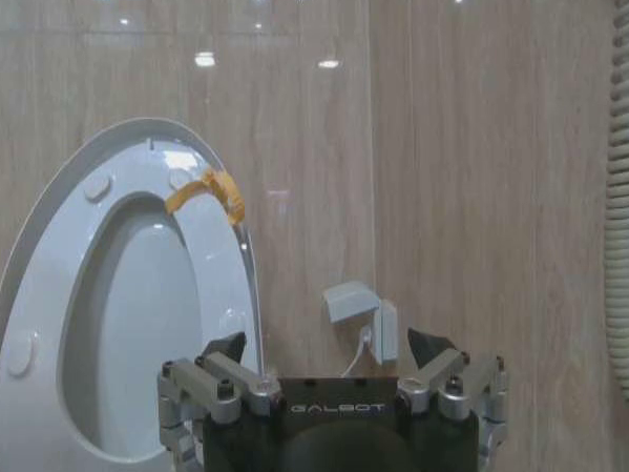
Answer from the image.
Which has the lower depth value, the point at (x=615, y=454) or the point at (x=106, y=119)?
point at (x=615, y=454)
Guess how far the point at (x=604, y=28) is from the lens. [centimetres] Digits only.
29.1
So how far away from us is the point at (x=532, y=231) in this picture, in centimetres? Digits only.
36.9
